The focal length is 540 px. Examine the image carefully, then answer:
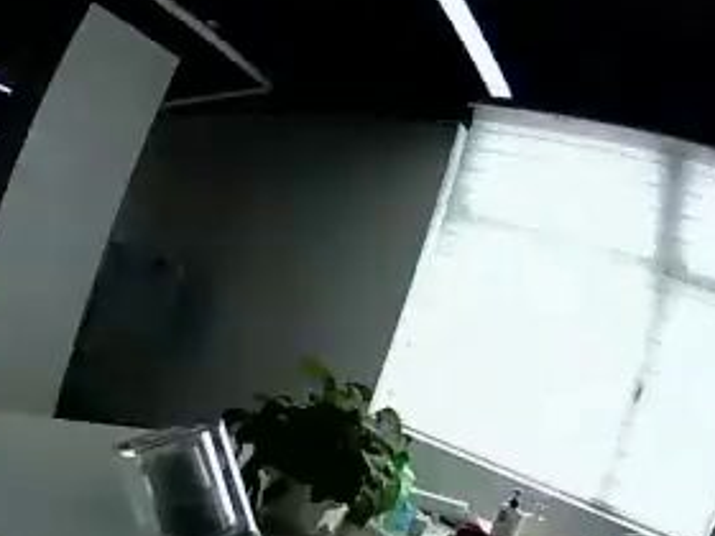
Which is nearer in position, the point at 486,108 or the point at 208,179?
the point at 486,108

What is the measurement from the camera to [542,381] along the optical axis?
2346mm

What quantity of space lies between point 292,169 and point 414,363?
1.427 meters

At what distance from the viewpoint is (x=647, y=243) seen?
230.3 cm

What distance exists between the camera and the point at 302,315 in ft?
9.620

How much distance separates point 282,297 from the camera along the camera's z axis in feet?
9.916

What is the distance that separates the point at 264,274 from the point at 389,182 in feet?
2.950

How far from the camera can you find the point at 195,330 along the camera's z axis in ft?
10.510

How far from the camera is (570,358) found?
231.9 centimetres

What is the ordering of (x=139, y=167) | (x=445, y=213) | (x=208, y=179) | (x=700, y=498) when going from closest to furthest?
(x=700, y=498)
(x=445, y=213)
(x=208, y=179)
(x=139, y=167)

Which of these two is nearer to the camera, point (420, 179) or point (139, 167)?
point (420, 179)

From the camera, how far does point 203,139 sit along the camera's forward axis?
377.1 centimetres

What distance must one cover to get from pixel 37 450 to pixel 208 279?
2437 mm

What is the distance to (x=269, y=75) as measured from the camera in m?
3.442

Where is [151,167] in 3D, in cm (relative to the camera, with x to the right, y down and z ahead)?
(-154.6, -82.4, 391.5)

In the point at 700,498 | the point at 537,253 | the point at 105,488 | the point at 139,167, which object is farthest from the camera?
the point at 139,167

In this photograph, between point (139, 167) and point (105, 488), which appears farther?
point (139, 167)

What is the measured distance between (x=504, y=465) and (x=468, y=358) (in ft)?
1.763

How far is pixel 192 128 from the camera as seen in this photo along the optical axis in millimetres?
3865

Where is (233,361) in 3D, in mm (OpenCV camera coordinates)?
(-713, 533, 3017)

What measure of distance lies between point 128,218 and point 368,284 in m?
2.104

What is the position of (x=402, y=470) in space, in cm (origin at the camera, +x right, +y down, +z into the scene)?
(11.0, 44.9, 115.0)

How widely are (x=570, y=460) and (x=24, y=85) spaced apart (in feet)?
11.630
